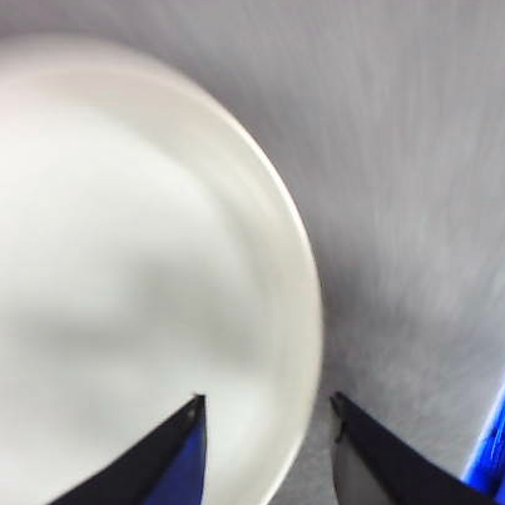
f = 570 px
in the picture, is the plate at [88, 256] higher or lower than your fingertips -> Higher.
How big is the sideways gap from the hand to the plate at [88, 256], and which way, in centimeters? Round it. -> Left: 8 cm.
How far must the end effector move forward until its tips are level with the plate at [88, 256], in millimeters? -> Roughly 122 mm.
